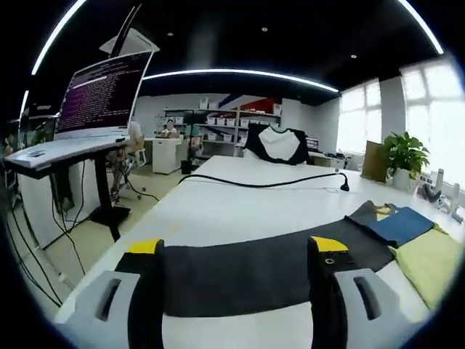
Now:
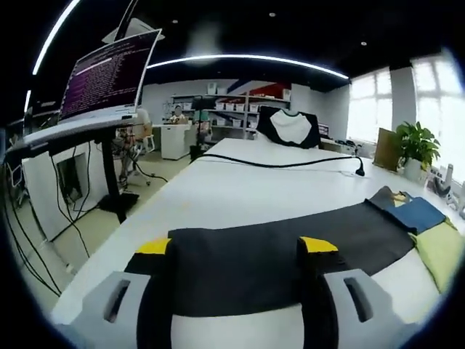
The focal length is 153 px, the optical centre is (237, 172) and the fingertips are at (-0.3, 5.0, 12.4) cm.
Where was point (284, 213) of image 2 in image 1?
[264, 232]
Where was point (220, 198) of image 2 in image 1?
[206, 218]
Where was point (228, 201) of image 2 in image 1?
[213, 222]
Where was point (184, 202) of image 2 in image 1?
[174, 222]
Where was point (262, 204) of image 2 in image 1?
[244, 224]
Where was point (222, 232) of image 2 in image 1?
[207, 249]
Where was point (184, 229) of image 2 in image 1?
[172, 246]
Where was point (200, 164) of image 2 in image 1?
[190, 184]
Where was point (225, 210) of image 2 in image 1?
[212, 229]
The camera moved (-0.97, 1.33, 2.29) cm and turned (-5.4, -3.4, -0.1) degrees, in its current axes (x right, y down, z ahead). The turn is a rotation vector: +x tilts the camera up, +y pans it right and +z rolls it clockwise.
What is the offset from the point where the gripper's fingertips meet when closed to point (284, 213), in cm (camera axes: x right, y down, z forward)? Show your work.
In image 1: (264, 232)
Lens distortion: small
Corrected for the turn = (264, 232) rotated by (5.4, 3.4, 0.1) degrees = (272, 217)
Disparity in x = 272 − 284 = -12 px
Pixels from centre = 272 − 237 = 35 px
Depth = (focal length × move right − pixels from centre × move ahead) / disparity = (153 × (-0.97) − 35 × 2.29) / (-12) = (-148.41 − 80.15) / (-12) = -228.56 / (-12) = 19.0 cm
Right of the camera ≈ 6.1 cm
Down from the camera ≈ 5.3 cm
Offset = (right, down, depth) − fingertips = (6.1, 5.3, 19.0) − (-0.3, 5.0, 12.4) = (6.4, 0.3, 6.6) cm
Between the fingers? no
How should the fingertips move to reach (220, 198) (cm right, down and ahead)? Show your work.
In image 1: (206, 218)
Lens distortion: small
Corrected for the turn = (206, 218) rotated by (5.4, 3.4, 0.1) degrees = (216, 202)
Disparity in x = 216 − 220 = -4 px, too small to triangulate
Depth ≈ 21.4 cm
Right of the camera = (x − centre x) × depth / focal length = (220 − 237) × 21.4 / 153 = -2.4 cm
Down from the camera = (y − centre y) × depth / focal length = (198 − 172) × 21.4 / 153 = 3.6 cm
Offset = (right, down, depth) − fingertips = (-2.4, 3.6, 21.4) − (-0.3, 5.0, 12.4) = (-2.1, -1.4, 9.0) cm
Between the fingers? no
